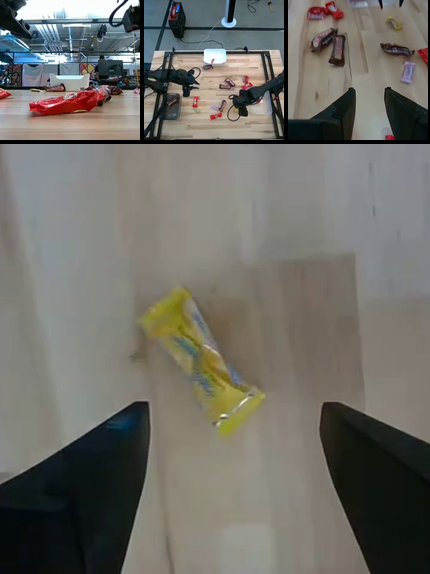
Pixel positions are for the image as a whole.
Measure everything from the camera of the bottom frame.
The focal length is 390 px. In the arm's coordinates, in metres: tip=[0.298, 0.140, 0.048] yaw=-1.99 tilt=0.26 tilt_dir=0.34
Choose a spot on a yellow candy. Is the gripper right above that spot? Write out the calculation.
Yellow candy: pixel (201, 364)
Spot straight below the gripper: (258, 385)
Offset right in the picture ≈ -0.022 m
Offset up in the picture ≈ 0.010 m
Picture right, in the arm's axes = (cos(yaw), sin(yaw)) = (cos(-1.99), sin(-1.99)) = (-0.407, -0.913)
Picture up, in the arm's axes = (-sin(yaw), cos(yaw)) = (0.913, -0.407)
Move = offset right · picture right + offset up · picture up = -0.022 · (-0.407, -0.913) + 0.010 · (0.913, -0.407) = (0.018, 0.016) m
New position = tip + move = (0.298, 0.140) + (0.018, 0.016) = (0.316, 0.156) m
Distance to move = √(0.018² + 0.016²) = 0.024 m
Lined up (within 0.02 m)? 0.024 ≥ 0.02, so no
